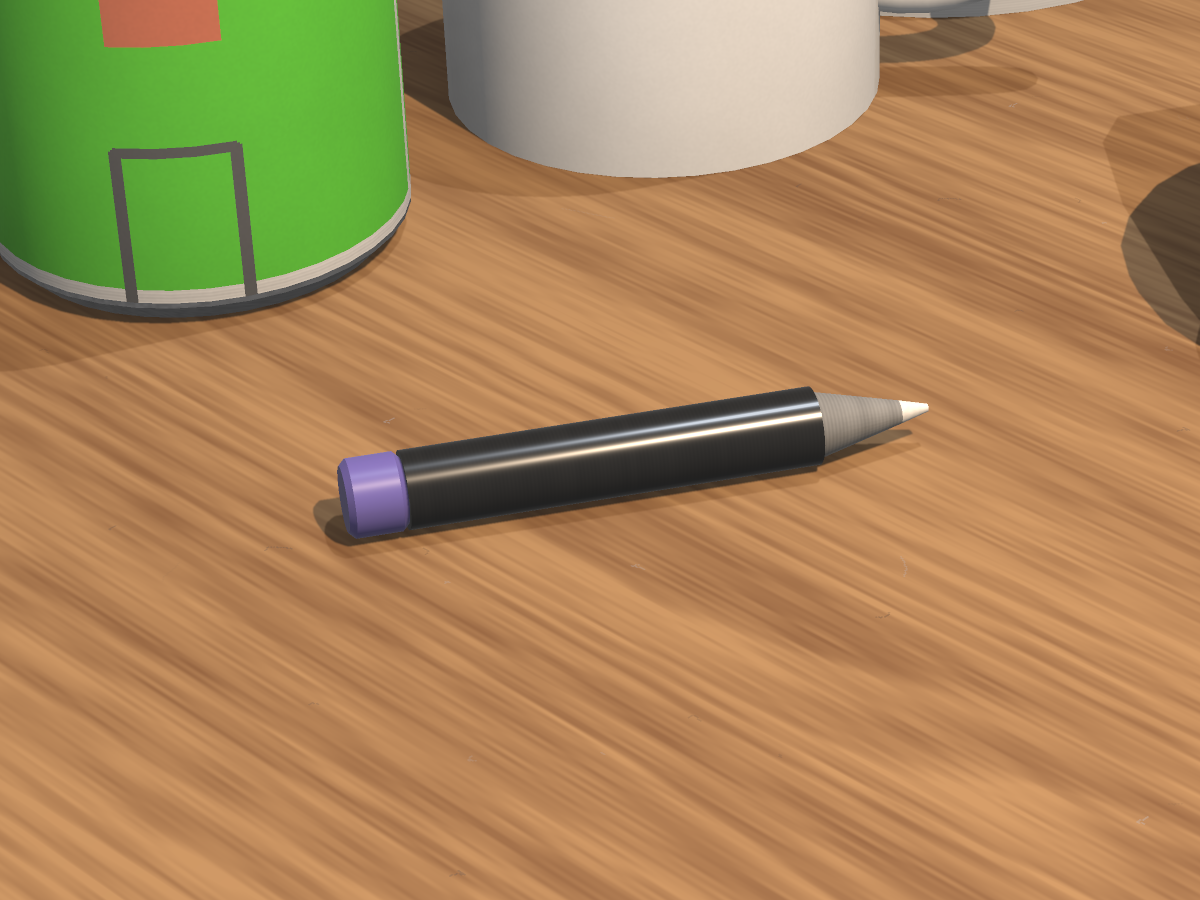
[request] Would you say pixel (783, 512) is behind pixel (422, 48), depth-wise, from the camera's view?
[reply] No.
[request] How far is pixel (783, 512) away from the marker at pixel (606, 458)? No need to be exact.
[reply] 3 cm.
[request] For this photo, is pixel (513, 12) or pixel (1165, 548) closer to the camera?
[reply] Pixel (1165, 548).
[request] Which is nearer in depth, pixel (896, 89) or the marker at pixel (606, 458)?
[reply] The marker at pixel (606, 458).
